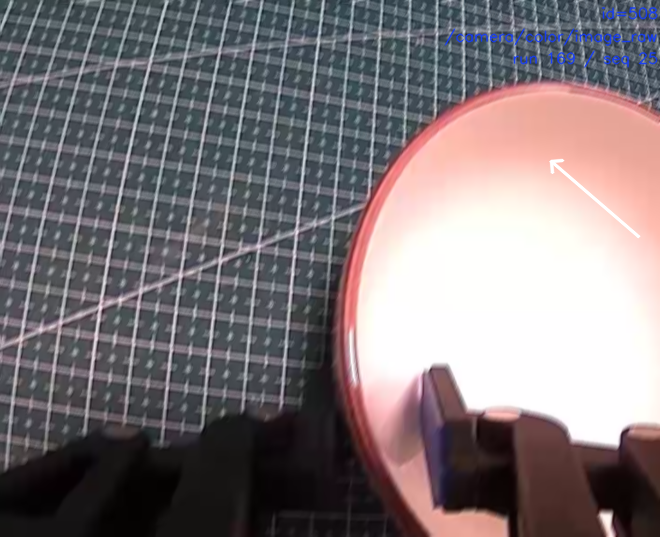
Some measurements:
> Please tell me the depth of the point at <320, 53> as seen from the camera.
The point at <320, 53> sits about 20.3 cm away.
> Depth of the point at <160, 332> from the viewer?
Around 17.1 cm.
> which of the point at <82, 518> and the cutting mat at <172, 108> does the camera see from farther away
That's the cutting mat at <172, 108>.
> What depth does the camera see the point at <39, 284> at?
Maybe 16.5 cm.
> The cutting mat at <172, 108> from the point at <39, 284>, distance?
Straight line: 6.3 cm.
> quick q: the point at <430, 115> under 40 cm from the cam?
Yes.
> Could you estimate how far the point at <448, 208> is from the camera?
Maybe 13.9 cm.
